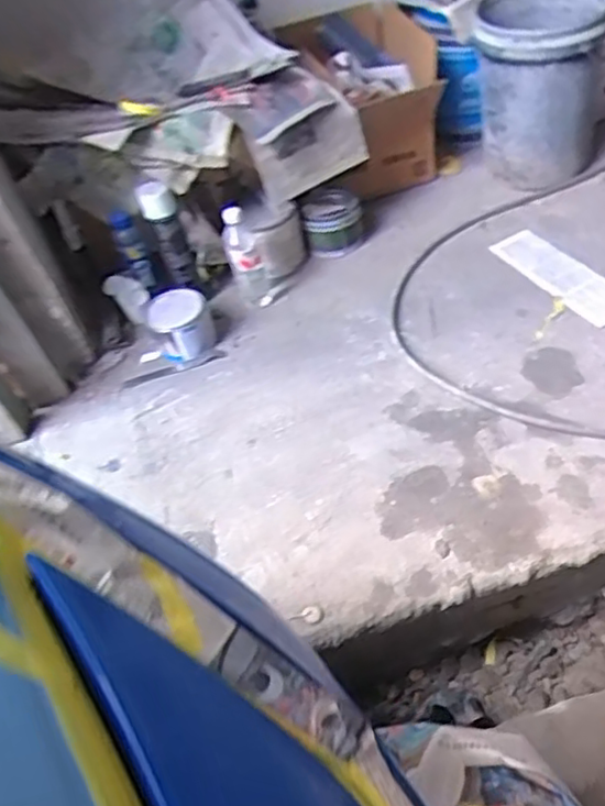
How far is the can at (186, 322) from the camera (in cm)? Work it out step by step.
Edge pixels: (181, 288), (181, 366)
True size ≈ 17.3 cm
Size in the image = 366 − 288 = 78 px
Focal length ≈ 710 px
Depth = focal length × true size / size in the image = 710 × 17.3 / 78 = 157.5 cm
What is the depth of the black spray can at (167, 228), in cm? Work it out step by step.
Edge pixels: (148, 180), (193, 289)
True size ≈ 25.8 cm
Size in the image = √((193 − 148)² + (289 − 180)²) = 118 px
Depth = focal length × true size / size in the image = 710 × 25.8 / 118 = 155.2 cm
